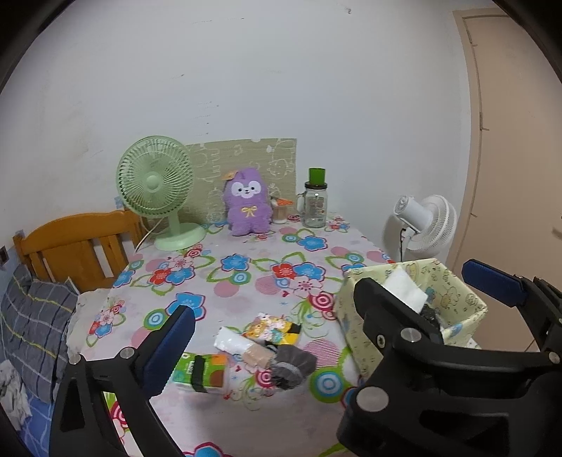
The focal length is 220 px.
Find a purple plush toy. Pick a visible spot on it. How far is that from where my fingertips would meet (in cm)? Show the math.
Where the fingertips would meet: at (283, 302), depth ≈ 13.1 cm
Purple plush toy: at (248, 204), depth ≈ 62.2 cm
Forward = object depth - fingertip depth = 62.2 - 13.1 = 49.1 cm
Right of the fingertips ≈ -10.3 cm
Down from the fingertips ≈ -15.6 cm
Straight-line distance = √(forward² + right² + down²) = √(49.1² + (-10.3)² + (-15.6)²) = 52.5 cm
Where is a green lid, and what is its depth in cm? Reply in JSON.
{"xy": [317, 176], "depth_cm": 62.1}
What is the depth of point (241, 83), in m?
0.547
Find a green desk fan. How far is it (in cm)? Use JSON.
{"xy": [156, 190], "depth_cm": 44.1}
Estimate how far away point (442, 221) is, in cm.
66.1
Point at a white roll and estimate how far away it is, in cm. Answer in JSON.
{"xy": [230, 341], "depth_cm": 28.5}
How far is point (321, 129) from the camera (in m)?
0.678
